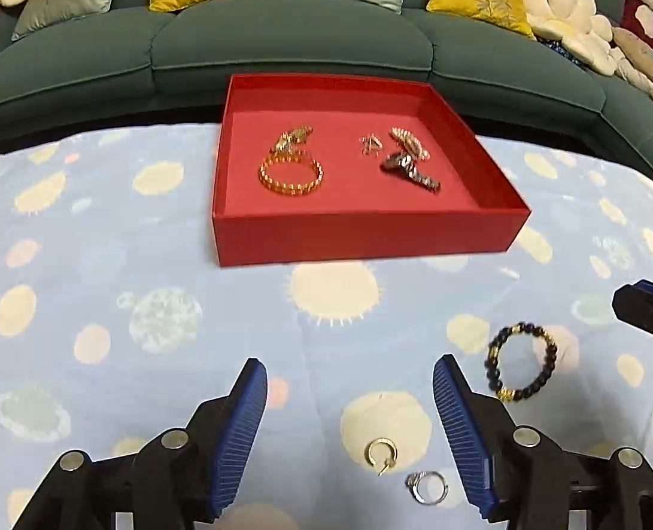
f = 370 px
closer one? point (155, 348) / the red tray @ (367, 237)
Point (155, 348)
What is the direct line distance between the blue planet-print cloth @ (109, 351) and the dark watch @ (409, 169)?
293 millimeters
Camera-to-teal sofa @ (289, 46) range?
752 millimeters
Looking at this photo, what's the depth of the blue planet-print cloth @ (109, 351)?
205 millimeters
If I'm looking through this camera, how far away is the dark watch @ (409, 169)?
337 millimeters
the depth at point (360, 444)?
187 millimeters
